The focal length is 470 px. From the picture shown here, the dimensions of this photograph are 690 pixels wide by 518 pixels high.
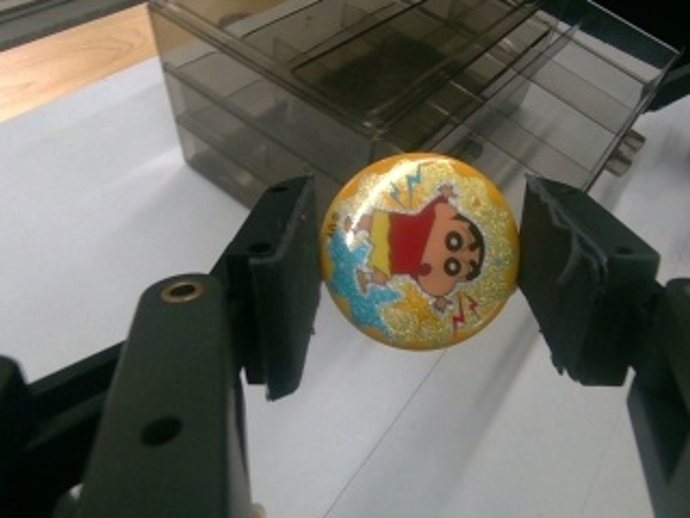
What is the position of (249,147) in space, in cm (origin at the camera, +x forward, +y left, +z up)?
(24.2, 4.8, 5.6)

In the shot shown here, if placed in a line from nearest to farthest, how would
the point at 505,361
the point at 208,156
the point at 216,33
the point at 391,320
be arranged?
the point at 391,320, the point at 216,33, the point at 505,361, the point at 208,156

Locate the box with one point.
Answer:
(384, 74)

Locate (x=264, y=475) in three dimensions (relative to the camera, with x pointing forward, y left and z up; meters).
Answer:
(0.204, 0.034, -0.093)

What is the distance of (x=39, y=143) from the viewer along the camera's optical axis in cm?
30.3

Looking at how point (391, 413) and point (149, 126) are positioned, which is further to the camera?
point (149, 126)

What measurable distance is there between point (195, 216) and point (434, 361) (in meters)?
0.159

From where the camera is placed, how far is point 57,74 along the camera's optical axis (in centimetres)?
35.8

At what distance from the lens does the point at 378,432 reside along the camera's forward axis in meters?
0.218

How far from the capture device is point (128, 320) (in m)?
0.241

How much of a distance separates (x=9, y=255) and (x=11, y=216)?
27 millimetres

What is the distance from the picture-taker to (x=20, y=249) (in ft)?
0.848

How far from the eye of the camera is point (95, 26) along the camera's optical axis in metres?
0.398

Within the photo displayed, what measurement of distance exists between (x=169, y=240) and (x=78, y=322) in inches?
2.39

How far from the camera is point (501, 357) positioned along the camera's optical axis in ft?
0.807

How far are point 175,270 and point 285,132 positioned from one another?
0.330 ft

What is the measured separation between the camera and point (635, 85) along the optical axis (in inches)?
11.11

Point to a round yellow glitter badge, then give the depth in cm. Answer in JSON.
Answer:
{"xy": [419, 251], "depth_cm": 8.9}

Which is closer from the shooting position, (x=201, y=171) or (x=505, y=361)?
(x=505, y=361)
